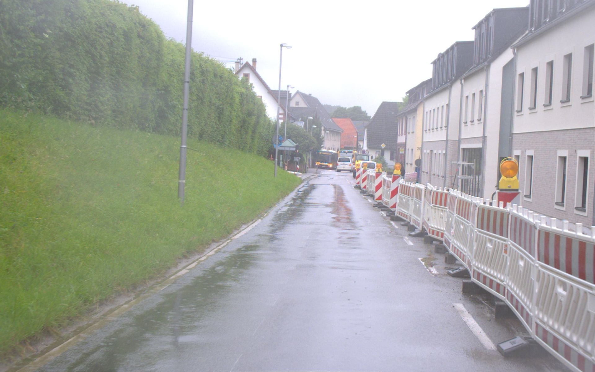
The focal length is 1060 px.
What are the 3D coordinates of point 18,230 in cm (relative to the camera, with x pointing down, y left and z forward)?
(50, 285, 1095)

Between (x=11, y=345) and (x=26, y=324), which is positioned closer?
(x=11, y=345)

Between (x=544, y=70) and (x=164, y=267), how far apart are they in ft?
78.1

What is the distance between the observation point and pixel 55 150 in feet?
52.2

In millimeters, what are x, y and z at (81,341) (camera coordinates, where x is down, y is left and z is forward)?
(1379, 1861, 9245)

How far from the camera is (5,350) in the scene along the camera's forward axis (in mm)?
7738

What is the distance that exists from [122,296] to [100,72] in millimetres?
16984

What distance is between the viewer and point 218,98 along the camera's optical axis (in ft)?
160

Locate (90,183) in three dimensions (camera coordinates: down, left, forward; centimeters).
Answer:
(3, 300, 1554)

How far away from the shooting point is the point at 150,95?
33697 millimetres

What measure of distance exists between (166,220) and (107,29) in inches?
447

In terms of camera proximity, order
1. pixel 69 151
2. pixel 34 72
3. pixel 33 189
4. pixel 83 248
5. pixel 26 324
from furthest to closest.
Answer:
pixel 34 72 → pixel 69 151 → pixel 33 189 → pixel 83 248 → pixel 26 324

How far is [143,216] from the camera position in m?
16.1

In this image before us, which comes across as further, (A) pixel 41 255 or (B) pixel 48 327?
(A) pixel 41 255

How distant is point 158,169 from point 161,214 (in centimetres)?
592

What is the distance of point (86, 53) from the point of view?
2559cm

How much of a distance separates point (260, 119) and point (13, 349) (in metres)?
64.0

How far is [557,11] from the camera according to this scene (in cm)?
3473

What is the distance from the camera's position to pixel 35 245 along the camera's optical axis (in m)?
10.9

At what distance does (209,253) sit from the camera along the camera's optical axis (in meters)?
17.6

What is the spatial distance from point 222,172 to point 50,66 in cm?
1005

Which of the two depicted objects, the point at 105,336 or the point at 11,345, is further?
the point at 105,336

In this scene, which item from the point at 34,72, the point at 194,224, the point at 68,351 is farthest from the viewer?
the point at 34,72
